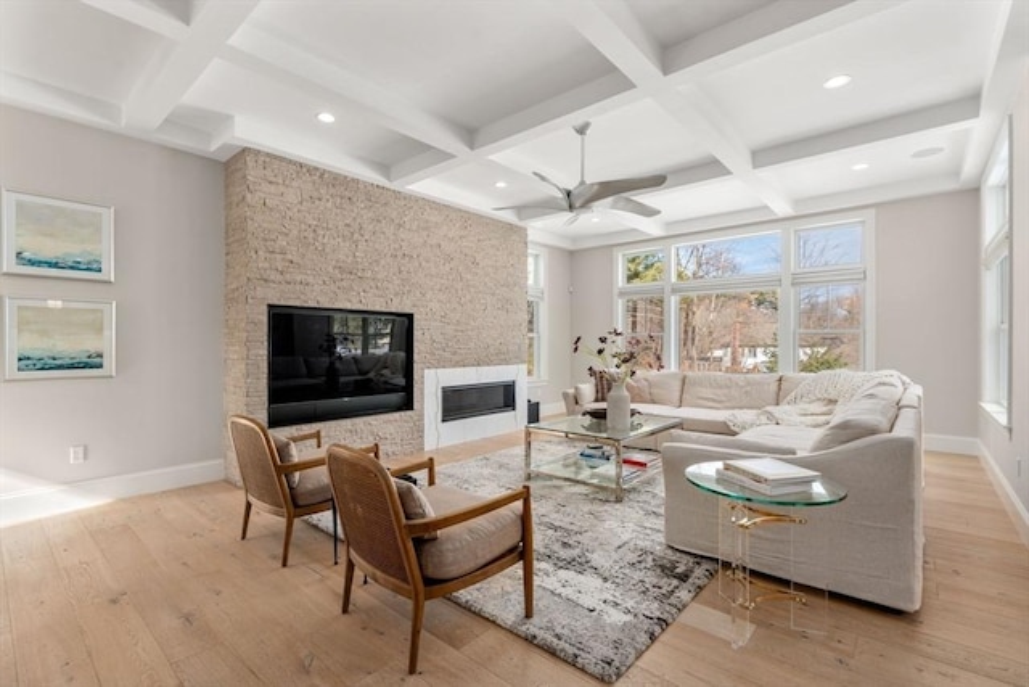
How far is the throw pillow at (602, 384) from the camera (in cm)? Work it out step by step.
Endpoints: (601, 370), (604, 401)
Real size ~ 38.5 cm
Apparent size = sqrt((604 - 601)**2 + (401 - 370)**2) = 31 px
Focal length ~ 480 px
Distance from the camera = focal length * real size / apparent size = 480 * 38.5 / 31 = 596.1 cm
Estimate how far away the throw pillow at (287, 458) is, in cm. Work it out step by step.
Endpoints: (275, 434), (294, 489)
Real size ~ 33.2 cm
Apparent size = sqrt((294 - 275)**2 + (489 - 434)**2) = 58 px
Distance from the camera = focal length * real size / apparent size = 480 * 33.2 / 58 = 274.8 cm
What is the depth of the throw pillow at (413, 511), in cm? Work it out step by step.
Endpoints: (405, 479), (424, 541)
Real size ~ 25.0 cm
Apparent size = sqrt((424 - 405)**2 + (541 - 479)**2) = 65 px
Distance from the camera = focal length * real size / apparent size = 480 * 25.0 / 65 = 184.6 cm
